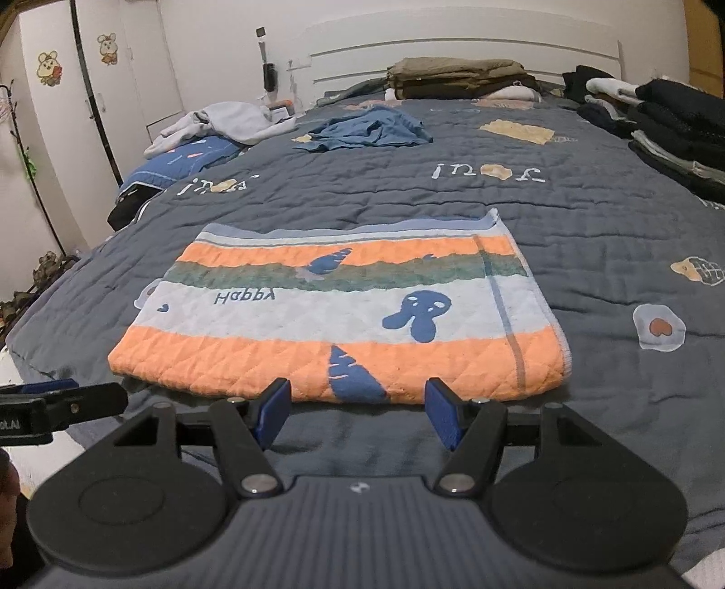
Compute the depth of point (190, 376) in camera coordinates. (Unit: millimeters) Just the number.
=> 230
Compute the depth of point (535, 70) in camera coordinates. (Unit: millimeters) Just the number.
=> 1199
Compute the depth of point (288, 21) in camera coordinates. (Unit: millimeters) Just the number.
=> 1393
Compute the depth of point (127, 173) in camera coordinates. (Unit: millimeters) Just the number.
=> 1590
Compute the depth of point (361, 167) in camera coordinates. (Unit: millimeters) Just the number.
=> 585
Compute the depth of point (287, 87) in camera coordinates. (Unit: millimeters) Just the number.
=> 1701
